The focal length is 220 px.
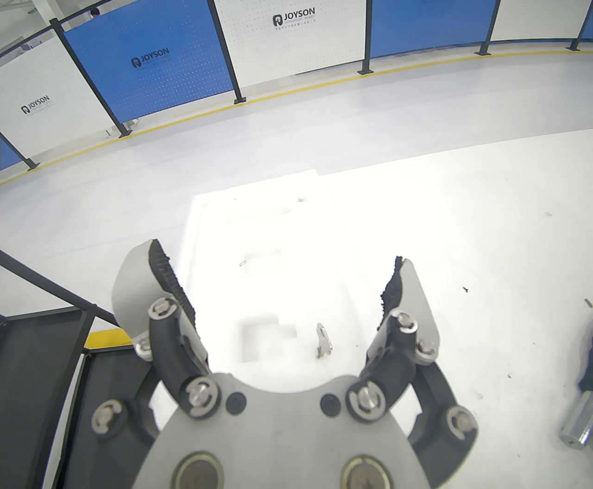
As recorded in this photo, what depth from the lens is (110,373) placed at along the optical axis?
820 millimetres

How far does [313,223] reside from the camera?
27.1cm

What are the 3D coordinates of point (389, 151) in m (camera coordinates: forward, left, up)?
(1.412, -0.690, 0.629)

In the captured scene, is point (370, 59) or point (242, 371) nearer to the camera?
point (242, 371)

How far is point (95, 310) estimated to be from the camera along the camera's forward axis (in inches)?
23.06

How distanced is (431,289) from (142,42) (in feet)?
9.766

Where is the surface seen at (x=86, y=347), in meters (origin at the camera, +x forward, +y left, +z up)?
(0.890, 0.838, -0.421)

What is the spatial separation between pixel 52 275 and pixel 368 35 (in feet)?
11.192

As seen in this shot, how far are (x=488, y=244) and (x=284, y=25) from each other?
277.2 cm

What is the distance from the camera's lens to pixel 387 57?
7.650ft

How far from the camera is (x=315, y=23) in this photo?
2022 millimetres

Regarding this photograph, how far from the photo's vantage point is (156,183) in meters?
1.687

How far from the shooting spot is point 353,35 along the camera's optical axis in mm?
2118

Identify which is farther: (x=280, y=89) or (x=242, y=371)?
(x=280, y=89)

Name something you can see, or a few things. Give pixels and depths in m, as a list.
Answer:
- white foam tray (217, 218): 0.307 m
- small metal key (324, 342): 0.185 m

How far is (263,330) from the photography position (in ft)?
0.674

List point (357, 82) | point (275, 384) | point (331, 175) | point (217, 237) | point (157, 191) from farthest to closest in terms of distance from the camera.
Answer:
1. point (357, 82)
2. point (157, 191)
3. point (331, 175)
4. point (217, 237)
5. point (275, 384)

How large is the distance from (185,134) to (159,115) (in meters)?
0.711
